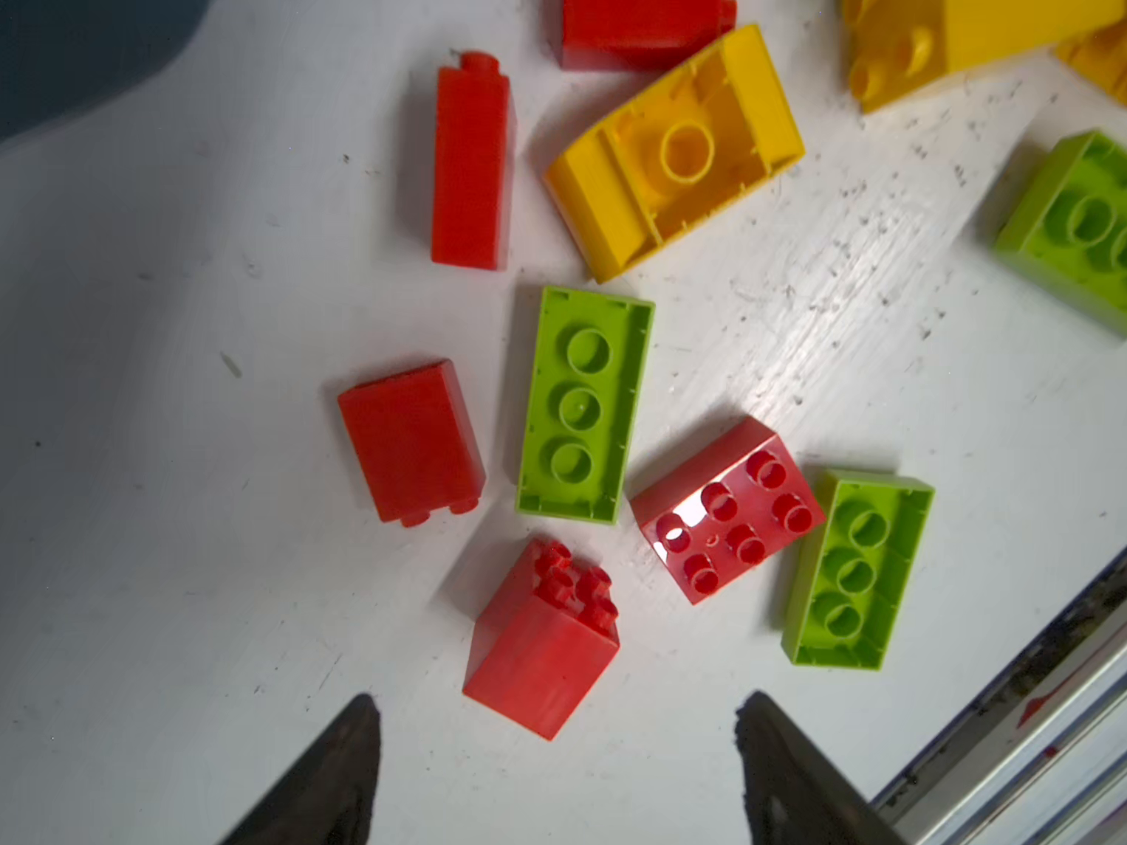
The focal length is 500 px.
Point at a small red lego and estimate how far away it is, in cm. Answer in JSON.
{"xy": [406, 413], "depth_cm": 14.2}
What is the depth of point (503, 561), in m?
0.172
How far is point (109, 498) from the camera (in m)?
0.163
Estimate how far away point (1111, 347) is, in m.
0.159
